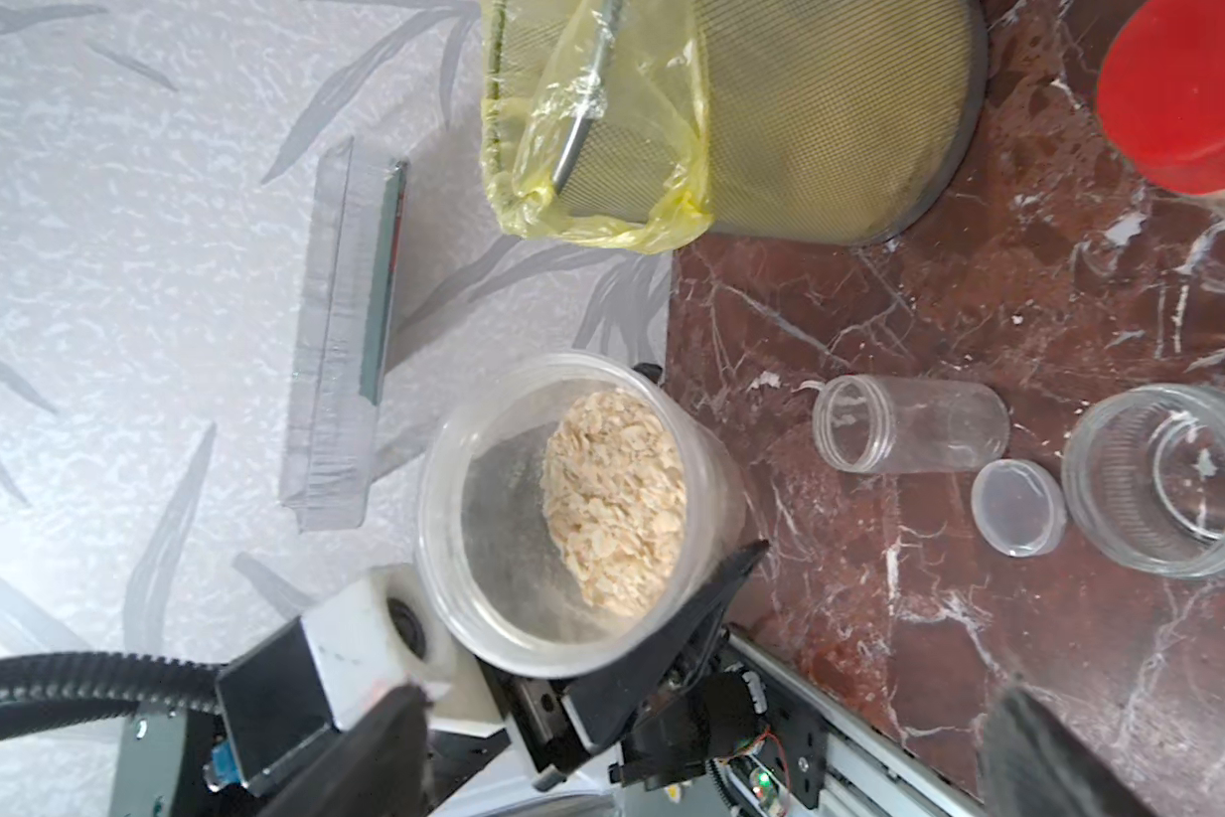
<question>Before I go further, how long is the empty slim jar?
1. 5 inches
2. 2 inches</question>
<answer>1</answer>
<question>Distance of the empty slim jar from the lens?
1. 25 inches
2. 15 inches</question>
<answer>2</answer>
